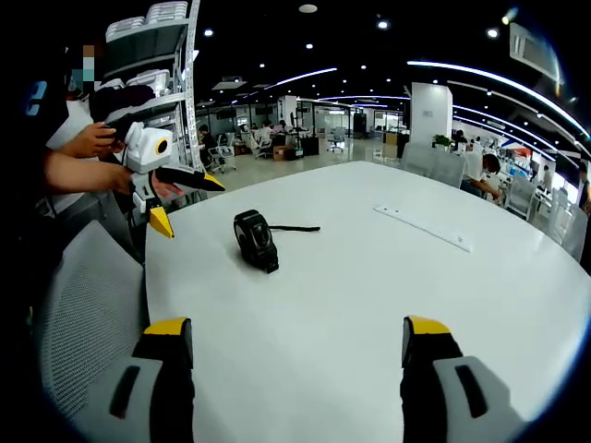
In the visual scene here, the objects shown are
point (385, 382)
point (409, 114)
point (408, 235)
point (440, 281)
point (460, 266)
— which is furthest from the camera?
point (409, 114)

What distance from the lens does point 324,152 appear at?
551.7 cm

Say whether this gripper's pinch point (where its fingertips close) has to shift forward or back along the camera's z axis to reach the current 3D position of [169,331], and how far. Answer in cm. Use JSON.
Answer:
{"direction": "back", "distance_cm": 4.8}

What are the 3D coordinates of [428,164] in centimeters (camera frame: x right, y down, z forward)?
(82.5, -39.9, 99.4)

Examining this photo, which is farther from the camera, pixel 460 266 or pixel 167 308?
pixel 460 266

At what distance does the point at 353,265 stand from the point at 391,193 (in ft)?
1.387

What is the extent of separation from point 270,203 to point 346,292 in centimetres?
37.2

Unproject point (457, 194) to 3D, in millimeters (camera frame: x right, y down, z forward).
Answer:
(707, -149, 649)

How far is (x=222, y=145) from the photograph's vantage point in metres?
4.539

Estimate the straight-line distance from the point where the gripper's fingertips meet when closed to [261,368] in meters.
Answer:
0.120

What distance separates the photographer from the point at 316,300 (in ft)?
0.878

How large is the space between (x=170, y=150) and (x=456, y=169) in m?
1.317

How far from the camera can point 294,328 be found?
0.749 ft

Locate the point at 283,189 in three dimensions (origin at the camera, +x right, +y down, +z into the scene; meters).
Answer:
(-0.051, -0.132, 0.669)

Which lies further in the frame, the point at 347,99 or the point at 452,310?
the point at 347,99

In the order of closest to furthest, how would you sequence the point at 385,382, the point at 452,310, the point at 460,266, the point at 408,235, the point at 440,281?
the point at 385,382
the point at 452,310
the point at 440,281
the point at 460,266
the point at 408,235

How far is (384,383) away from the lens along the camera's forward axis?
5.88 inches

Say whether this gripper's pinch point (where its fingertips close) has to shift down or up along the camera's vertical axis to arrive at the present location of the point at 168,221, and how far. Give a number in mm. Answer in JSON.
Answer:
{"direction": "up", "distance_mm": 71}

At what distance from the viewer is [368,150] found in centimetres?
492.6

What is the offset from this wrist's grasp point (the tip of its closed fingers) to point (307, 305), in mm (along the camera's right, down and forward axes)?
(8, 47, 135)

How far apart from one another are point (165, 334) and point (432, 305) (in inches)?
12.72

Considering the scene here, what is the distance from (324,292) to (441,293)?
0.203 m

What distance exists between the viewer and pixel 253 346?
0.665 ft

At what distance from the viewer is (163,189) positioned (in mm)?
294

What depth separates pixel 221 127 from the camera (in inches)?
208.48

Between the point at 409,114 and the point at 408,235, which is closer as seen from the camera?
the point at 408,235

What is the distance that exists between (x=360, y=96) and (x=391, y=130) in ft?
5.064
